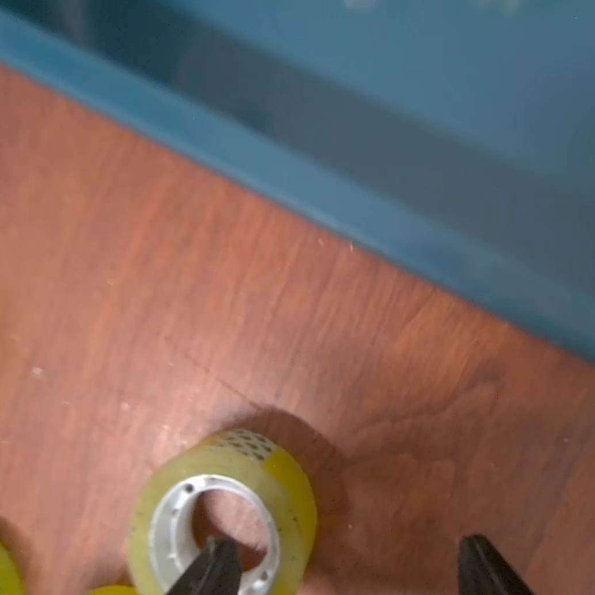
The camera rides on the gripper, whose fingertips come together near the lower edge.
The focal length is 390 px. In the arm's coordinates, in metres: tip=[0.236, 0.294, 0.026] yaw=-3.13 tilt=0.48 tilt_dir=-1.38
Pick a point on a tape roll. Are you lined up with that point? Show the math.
Tape roll: at (294, 509)
Spot straight below the gripper: (363, 530)
Gap right in the picture ≈ -0.017 m
Gap up in the picture ≈ 0.010 m
Picture right, in the arm's axes = (cos(yaw), sin(yaw)) = (cos(-3.13), sin(-3.13)) = (-1.000, -0.012)
Picture up, in the arm's axes = (-sin(yaw), cos(yaw)) = (0.012, -1.000)
Move = gap right · picture right + gap up · picture up = -0.017 · (-1.000, -0.012) + 0.010 · (0.012, -1.000) = (0.017, -0.010) m
New position = tip + move = (0.236, 0.294) + (0.017, -0.010) = (0.253, 0.284) m
Distance to move = √(0.017² + (-0.010)²) = 0.01972 m
Lined up (within 0.02 m)? 0.01972 < 0.02, so yes
